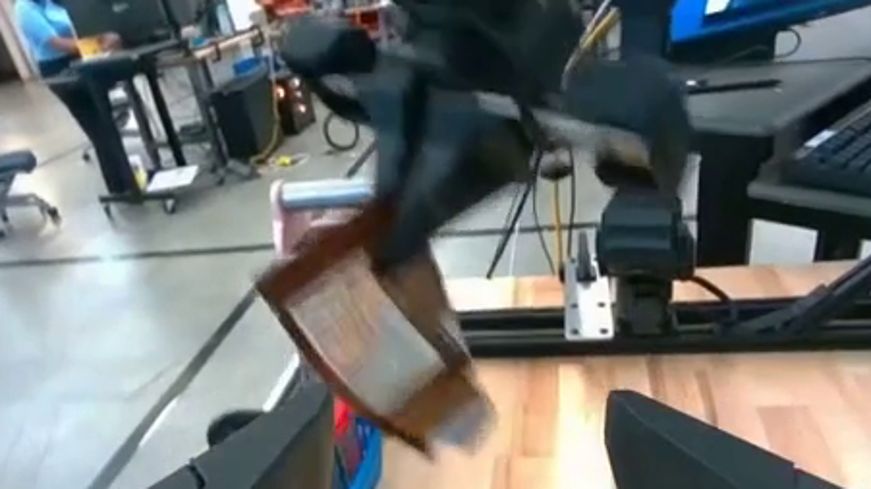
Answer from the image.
To line up with the packet at (373, 327), the gripper must shift left.
The packet at (373, 327) has a depth from the camera of 26.5 centimetres.
